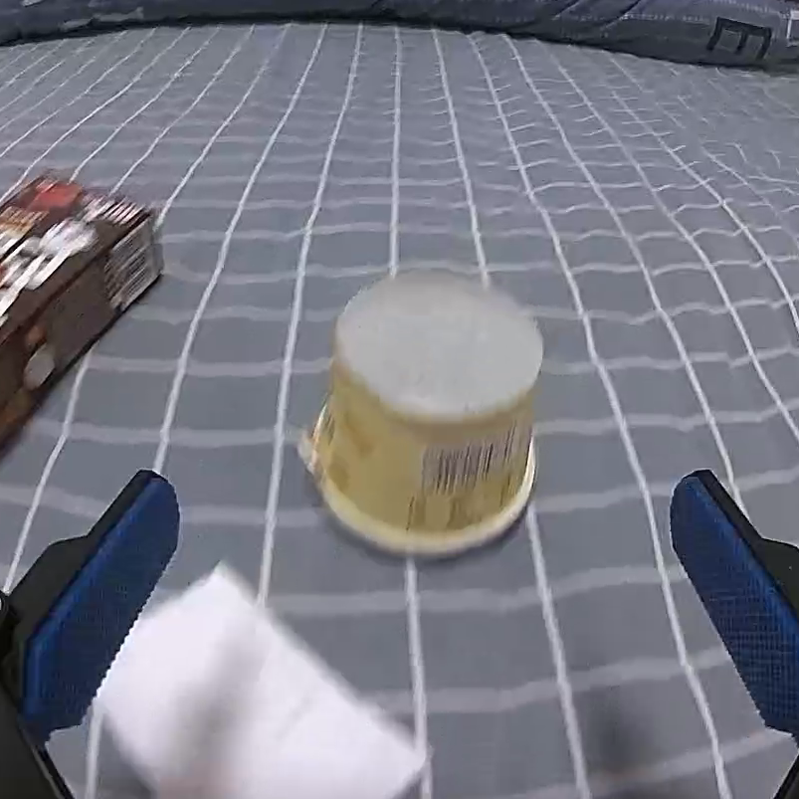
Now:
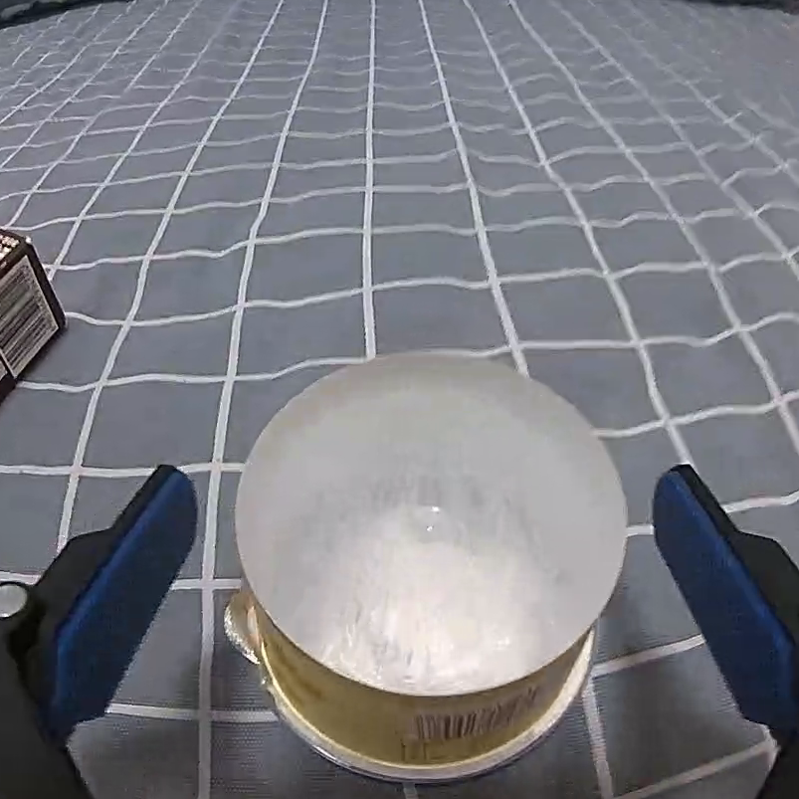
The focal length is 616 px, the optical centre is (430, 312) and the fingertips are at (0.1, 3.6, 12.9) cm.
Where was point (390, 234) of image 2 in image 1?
[410, 233]
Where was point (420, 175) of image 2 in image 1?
[433, 194]
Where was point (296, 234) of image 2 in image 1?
[340, 227]
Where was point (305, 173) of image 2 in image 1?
[346, 186]
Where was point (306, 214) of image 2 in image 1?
[348, 215]
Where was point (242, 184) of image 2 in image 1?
[297, 190]
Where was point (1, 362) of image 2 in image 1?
[118, 294]
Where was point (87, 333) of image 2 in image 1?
[179, 284]
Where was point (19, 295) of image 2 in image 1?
[137, 247]
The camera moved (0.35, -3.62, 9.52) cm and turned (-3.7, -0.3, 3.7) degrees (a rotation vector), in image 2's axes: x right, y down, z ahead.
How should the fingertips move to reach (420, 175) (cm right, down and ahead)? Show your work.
Same point in image 1: (433, 194)
Lens distortion: small
With the camera's turn undone = (433, 194) rotated by (3.7, 0.3, -3.7) degrees = (427, 152)
Shift in y = 152 - 175 = -23 px
Pixels from centre = 152 - 312 = -160 px
Depth = (focal length · move down - pixels from centre · move ahead) / shift = (616 · (-3.62) - (-160) · 9.52) / (-23) = (-2229.92 - (-1523.2)) / (-23) = -706.72 / (-23) = 30.7 cm
Right of the camera = (x - centre x) · depth / focal length = (420 - 430) · 30.7 / 616 = -0.5 cm
Down from the camera = (y - centre y) · depth / focal length = (175 - 312) · 30.7 / 616 = -6.8 cm
Offset = (right, down, depth) - fingertips = (-0.5, -6.8, 30.7) - (0.1, 3.6, 12.9) = (-0.6, -10.4, 17.8) cm
Would closing now pinch that exact spot? no
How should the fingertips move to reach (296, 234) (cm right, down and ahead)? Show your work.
Same point in image 1: (340, 227)
Lens distortion: small
With the camera's turn undone = (340, 227) rotated by (3.7, 0.3, -3.7) degrees = (336, 192)
Shift in y = 192 - 234 = -42 px
Pixels from centre = 192 - 312 = -120 px
Depth = (focal length · move down - pixels from centre · move ahead) / shift = (616 · (-3.62) - (-120) · 9.52) / (-42) = (-2229.92 - (-1142.4)) / (-42) = -1087.52 / (-42) = 25.9 cm
Right of the camera ≈ -5.8 cm
Down from the camera ≈ -3.4 cm
Offset = (right, down, depth) - fingertips = (-5.8, -3.4, 25.9) - (0.1, 3.6, 12.9) = (-5.9, -7.0, 13.0) cm
Would closing now pinch that exact spot? no
